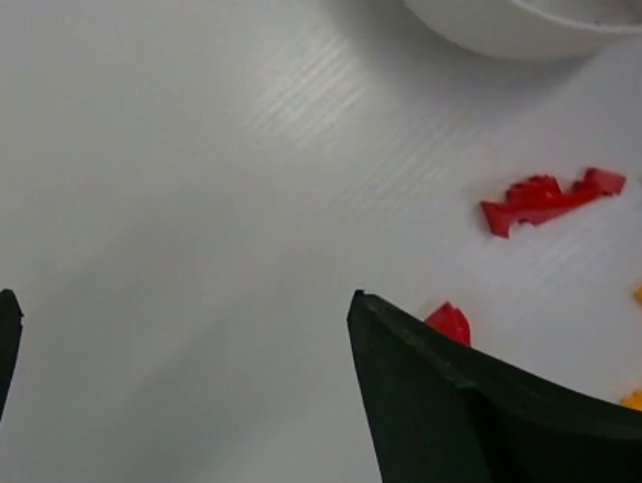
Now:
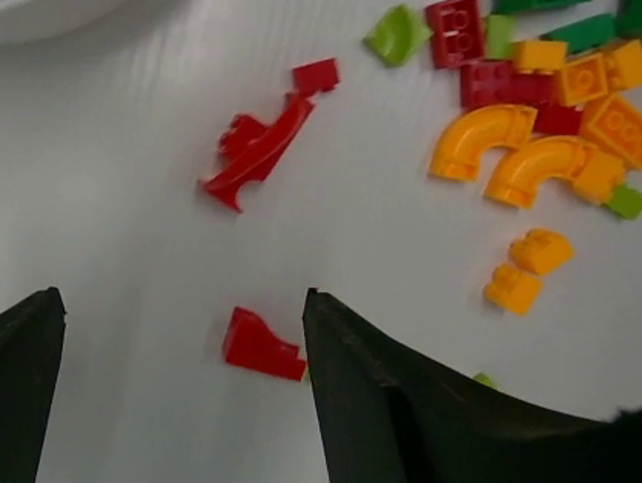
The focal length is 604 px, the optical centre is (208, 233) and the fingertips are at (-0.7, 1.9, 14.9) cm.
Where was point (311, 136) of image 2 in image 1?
[579, 217]
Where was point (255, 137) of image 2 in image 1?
[551, 193]
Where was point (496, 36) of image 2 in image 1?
out of view
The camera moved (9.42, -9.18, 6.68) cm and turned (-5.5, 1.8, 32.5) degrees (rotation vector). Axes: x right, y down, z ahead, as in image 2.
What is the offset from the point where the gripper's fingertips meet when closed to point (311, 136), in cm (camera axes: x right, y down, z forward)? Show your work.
In image 1: (579, 217)
Lens distortion: small
Without the rotation = (579, 217) rotated by (5.5, -1.8, -32.5) degrees = (480, -31)
Parallax in x = 480 - 311 = 169 px
Pixels from centre = 480 - 208 = 272 px
Depth = (focal length × move right - pixels from centre × move ahead) / parallax = (604 × 9.42 - 272 × 6.68) / 169 = (5689.68 - 1816.96) / 169 = 3872.72 / 169 = 22.9 cm
Right of the camera = (x - centre x) × depth / focal length = (311 - 208) × 22.9 / 604 = 3.9 cm
Down from the camera = (y - centre y) × depth / focal length = (136 - 233) × 22.9 / 604 = -3.7 cm
From the fingertips = (right, down, depth) - fingertips = (3.9, -3.7, 22.9) - (-0.7, 1.9, 14.9) = (4.6, -5.6, 8.0) cm
Between the fingers? no
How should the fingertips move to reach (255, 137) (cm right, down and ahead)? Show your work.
In image 1: (551, 193)
Lens distortion: small
Without the rotation = (551, 193) rotated by (5.5, -1.8, -32.5) degrees = (444, -37)
Parallax in x = 444 - 255 = 189 px
Pixels from centre = 444 - 208 = 236 px
Depth = (focal length × move right - pixels from centre × move ahead) / parallax = (604 × 9.42 - 236 × 6.68) / 189 = (5689.68 - 1576.48) / 189 = 4113.2 / 189 = 21.8 cm
Right of the camera = (x - centre x) × depth / focal length = (255 - 208) × 21.8 / 604 = 1.7 cm
Down from the camera = (y - centre y) × depth / focal length = (137 - 233) × 21.8 / 604 = -3.5 cm
From the fingertips = (right, down, depth) - fingertips = (1.7, -3.5, 21.8) - (-0.7, 1.9, 14.9) = (2.4, -5.4, 6.9) cm
Between the fingers? no
